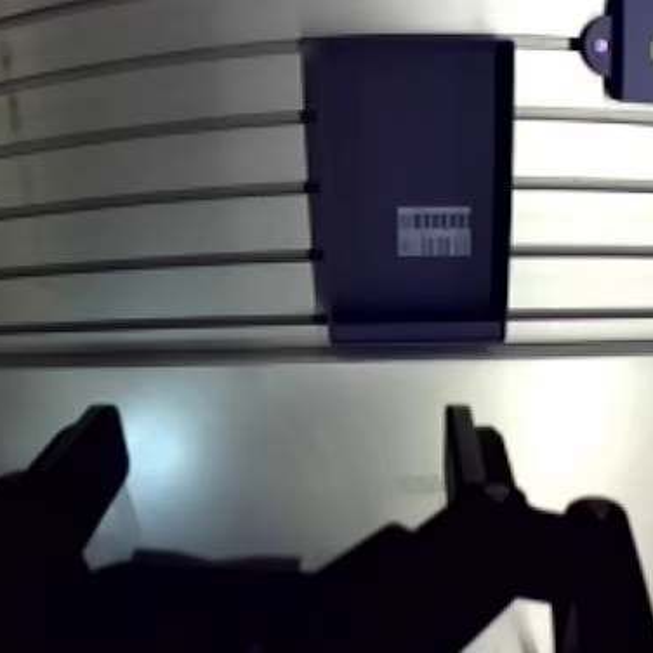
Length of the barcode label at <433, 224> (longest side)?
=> 5.0 cm
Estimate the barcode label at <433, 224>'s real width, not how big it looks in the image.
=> 3.4 cm
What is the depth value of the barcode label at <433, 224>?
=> 45.7 cm
